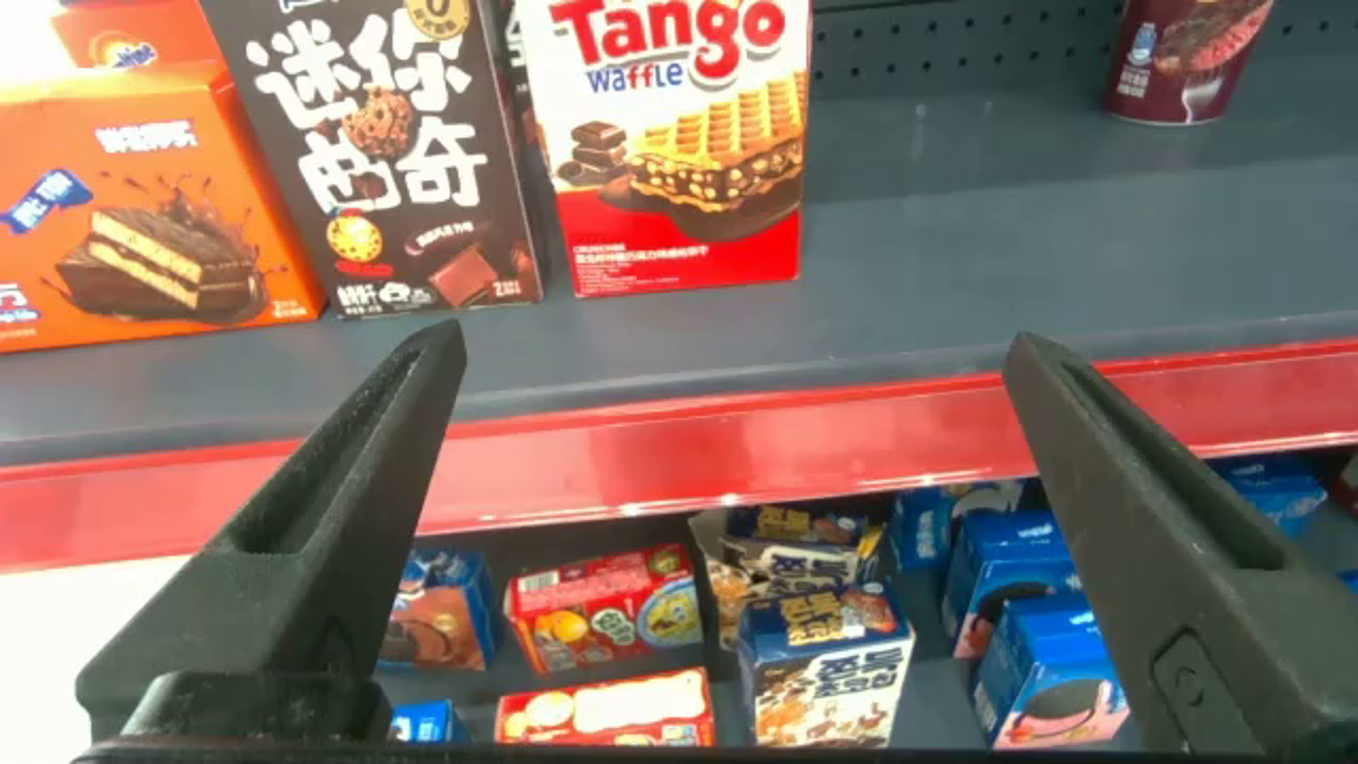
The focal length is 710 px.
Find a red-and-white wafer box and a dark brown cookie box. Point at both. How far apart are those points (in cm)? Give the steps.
Red-and-white wafer box: at (680, 139), depth ~ 26.0 cm
Dark brown cookie box: at (382, 158), depth ~ 25.9 cm
Offset in the image plane ~ 10.9 cm
Depth offset = 26.0 - 25.9 = 0.1 cm
Distance = sqrt(offset in the image plane**2 + depth offset**2) = sqrt(10.9**2 + 0.1**2) = 10.9 cm
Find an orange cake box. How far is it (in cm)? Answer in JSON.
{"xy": [128, 202], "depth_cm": 26.9}
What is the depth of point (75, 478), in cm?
24.8
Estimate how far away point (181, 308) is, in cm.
29.9
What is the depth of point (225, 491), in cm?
25.2
